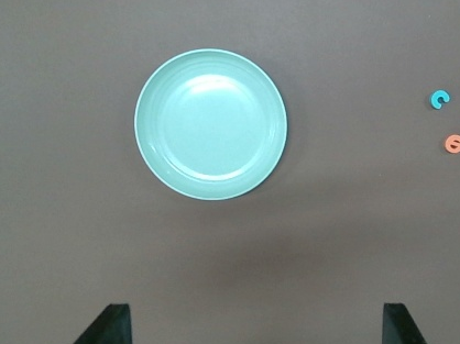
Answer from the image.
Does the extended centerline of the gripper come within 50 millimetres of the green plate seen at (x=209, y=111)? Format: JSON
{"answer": false}

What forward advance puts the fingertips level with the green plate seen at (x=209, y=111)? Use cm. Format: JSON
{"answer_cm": 41.2}

